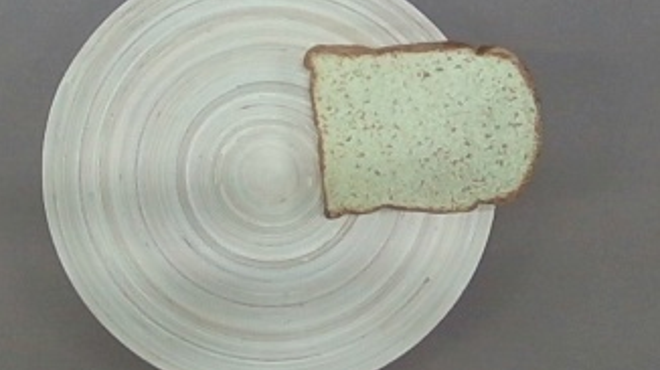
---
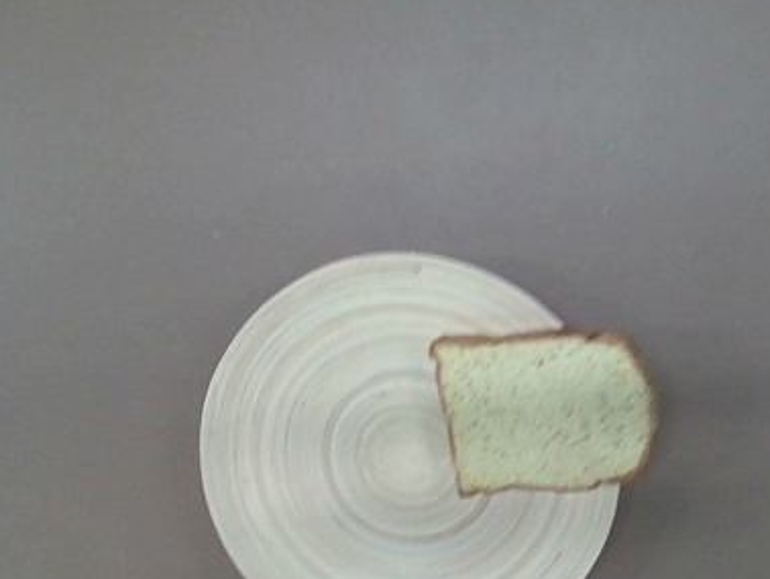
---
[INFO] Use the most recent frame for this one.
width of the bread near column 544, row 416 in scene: 6 inches
